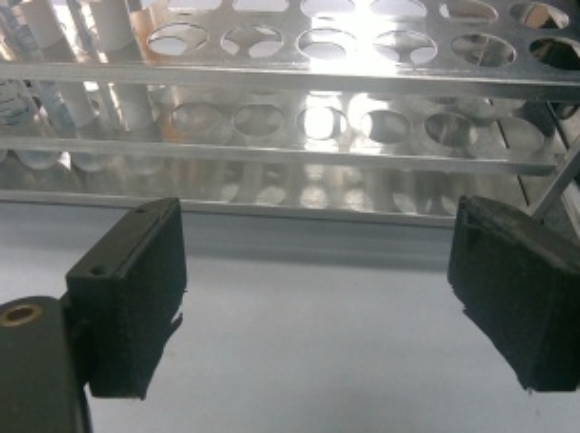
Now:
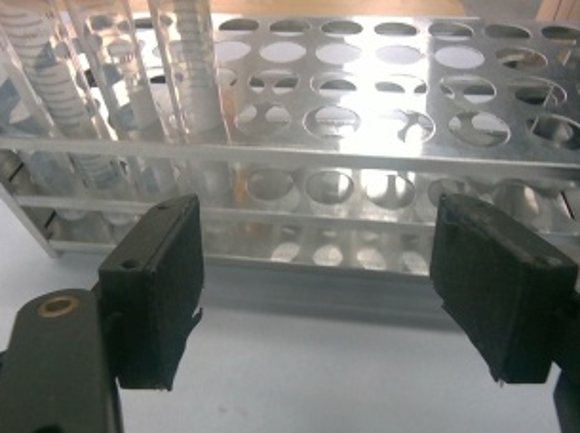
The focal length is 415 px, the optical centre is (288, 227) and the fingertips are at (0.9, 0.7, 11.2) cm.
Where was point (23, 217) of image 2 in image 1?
out of view
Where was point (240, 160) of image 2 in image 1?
[165, 82]
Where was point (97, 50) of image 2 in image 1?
out of view
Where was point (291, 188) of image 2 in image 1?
[223, 115]
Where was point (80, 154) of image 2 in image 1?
out of view
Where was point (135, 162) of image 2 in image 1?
[44, 89]
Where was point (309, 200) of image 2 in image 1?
[242, 130]
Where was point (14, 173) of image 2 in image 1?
out of view
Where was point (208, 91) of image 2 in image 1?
[117, 4]
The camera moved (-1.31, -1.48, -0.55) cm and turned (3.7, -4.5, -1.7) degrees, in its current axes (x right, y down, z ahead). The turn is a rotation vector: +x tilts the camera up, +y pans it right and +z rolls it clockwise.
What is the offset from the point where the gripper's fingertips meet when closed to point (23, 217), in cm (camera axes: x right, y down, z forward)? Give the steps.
In image 1: out of view, so can't triangulate
Depth ≈ 17.6 cm
Right of the camera = (x − centre x) × depth / focal length = (23 − 288) × 17.6 / 415 = -11.2 cm
Down from the camera = (y − centre y) × depth / focal length = (217 − 227) × 17.6 / 415 = -0.4 cm
From the fingertips = (right, down, depth) − fingertips = (-11.2, -0.4, 17.6) − (0.9, 0.7, 11.2) = (-12.1, -1.1, 6.4) cm
Between the fingers? no
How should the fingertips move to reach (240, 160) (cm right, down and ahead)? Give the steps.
In image 1: (165, 82)
Lens distortion: small
With the camera's turn undone = (165, 82) rotated by (-3.7, 4.5, 1.7) degrees = (206, 111)
Parallax in y = 111 − 160 = -49 px
Pixels from centre = 111 − 227 = -116 px
Depth = (focal length × move down − pixels from centre × move ahead) / parallax = (415 × (-1.48) − (-116) × (-0.55)) / (-49) = (-614.2 − 63.8) / (-49) = -678 / (-49) = 13.8 cm
Right of the camera = (x − centre x) × depth / focal length = (240 − 288) × 13.8 / 415 = -1.6 cm
Down from the camera = (y − centre y) × depth / focal length = (160 − 227) × 13.8 / 415 = -2.2 cm
From the fingertips = (right, down, depth) − fingertips = (-1.6, -2.2, 13.8) − (0.9, 0.7, 11.2) = (-2.5, -2.9, 2.6) cm
Between the fingers? no
